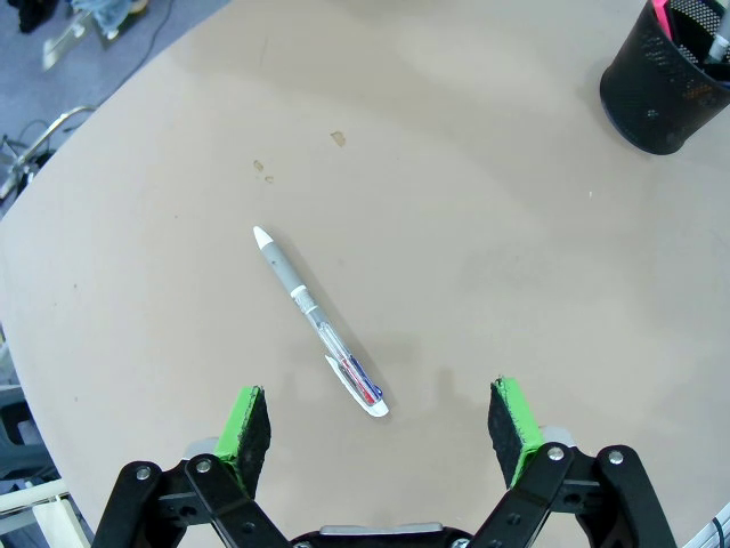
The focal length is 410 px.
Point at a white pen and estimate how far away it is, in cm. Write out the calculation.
Position in the image: (317, 325)
Endpoints: (254, 235), (382, 415)
Size in pixels = sqrt((382 - 254)^2 + (415 - 235)^2) = 221 px
Real size ≈ 13.6 cm
Depth = focal length * real size / size in pixels = 410 * 13.6 / 221 = 25.2 cm
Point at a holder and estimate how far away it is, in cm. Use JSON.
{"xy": [664, 71], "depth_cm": 16.3}
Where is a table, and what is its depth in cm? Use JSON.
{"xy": [479, 228], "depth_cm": 24.3}
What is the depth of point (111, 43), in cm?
142.3
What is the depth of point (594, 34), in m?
0.246
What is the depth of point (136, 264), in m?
0.275
